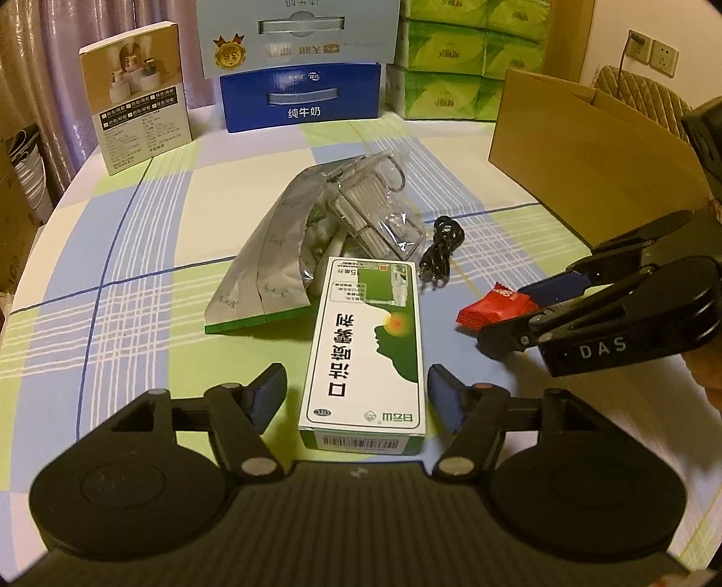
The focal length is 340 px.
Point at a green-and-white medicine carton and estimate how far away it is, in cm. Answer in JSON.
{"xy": [367, 343], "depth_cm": 16.7}
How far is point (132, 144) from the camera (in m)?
0.34
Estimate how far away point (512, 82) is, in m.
0.30
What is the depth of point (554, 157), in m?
0.29
